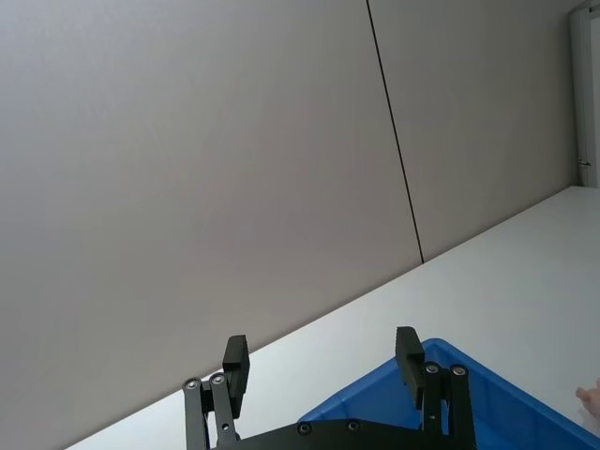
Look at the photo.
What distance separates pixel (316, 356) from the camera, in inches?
Maybe 20.7 in.
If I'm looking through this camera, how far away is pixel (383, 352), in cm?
Pixel (383, 352) sits about 49.9 cm away.
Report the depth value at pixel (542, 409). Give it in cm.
28.5 cm.
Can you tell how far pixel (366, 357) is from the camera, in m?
I'd say 0.498 m.
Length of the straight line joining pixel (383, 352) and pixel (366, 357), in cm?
About 2.5 cm, straight-line.
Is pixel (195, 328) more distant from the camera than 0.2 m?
yes
